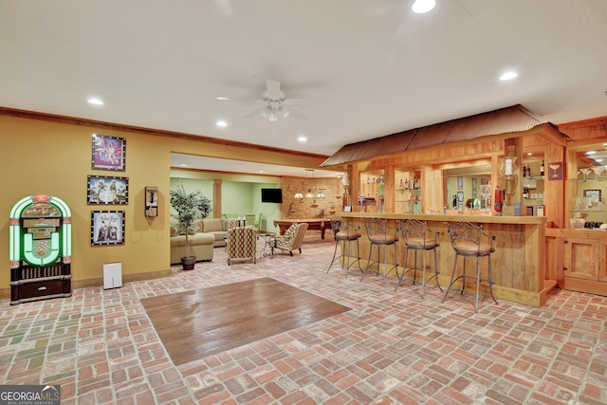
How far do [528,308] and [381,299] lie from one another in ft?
6.16

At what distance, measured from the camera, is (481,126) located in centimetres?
420

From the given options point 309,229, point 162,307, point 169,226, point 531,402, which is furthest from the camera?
point 309,229

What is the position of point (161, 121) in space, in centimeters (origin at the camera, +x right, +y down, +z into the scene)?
(-246, -140, 490)

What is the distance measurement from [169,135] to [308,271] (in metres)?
3.97

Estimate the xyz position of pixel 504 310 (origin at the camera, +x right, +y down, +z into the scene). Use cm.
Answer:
(261, 140, 367)

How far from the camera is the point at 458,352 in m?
2.63

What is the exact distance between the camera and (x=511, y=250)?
4.06m

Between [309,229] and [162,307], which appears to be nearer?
[162,307]

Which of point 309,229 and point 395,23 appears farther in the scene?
point 309,229

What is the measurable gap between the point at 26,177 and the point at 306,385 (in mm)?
5186

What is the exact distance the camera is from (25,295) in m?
4.03

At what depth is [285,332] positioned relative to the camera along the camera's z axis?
10.2ft

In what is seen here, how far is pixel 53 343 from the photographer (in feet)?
9.32

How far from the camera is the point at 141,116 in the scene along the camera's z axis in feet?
15.0

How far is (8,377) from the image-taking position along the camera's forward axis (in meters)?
2.27

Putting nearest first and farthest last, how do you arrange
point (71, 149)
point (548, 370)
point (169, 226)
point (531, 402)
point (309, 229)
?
point (531, 402) < point (548, 370) < point (71, 149) < point (169, 226) < point (309, 229)

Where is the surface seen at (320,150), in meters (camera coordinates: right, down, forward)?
(0.45, -1.42, 7.67)

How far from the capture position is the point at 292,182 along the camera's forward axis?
12.9m

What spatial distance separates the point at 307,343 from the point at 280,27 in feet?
9.48

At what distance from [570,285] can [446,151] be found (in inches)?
122

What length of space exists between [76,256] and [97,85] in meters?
2.97

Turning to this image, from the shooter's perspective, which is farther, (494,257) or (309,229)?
(309,229)
